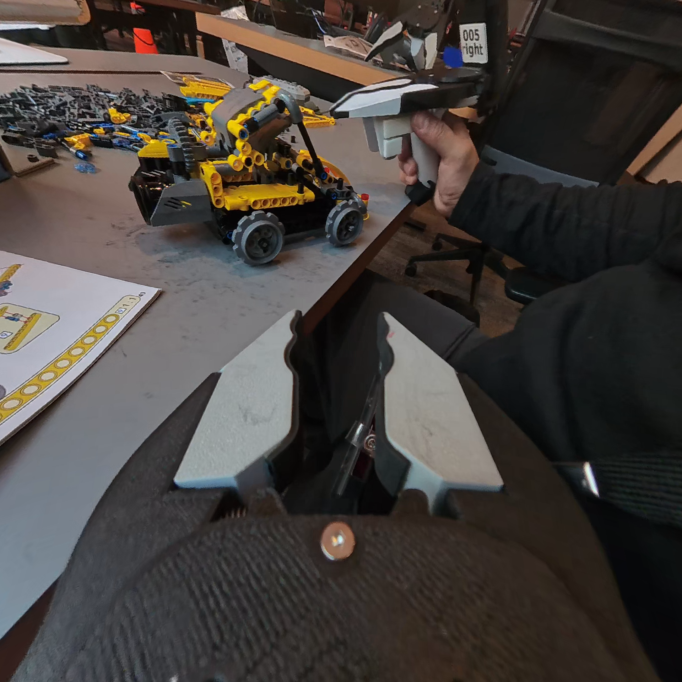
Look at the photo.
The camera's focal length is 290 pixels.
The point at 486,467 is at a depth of 6.6 centimetres.
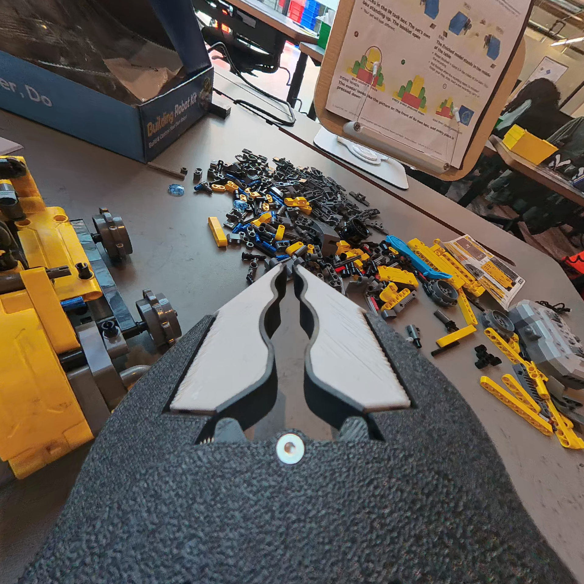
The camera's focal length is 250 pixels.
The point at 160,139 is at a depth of 28.3 centimetres.
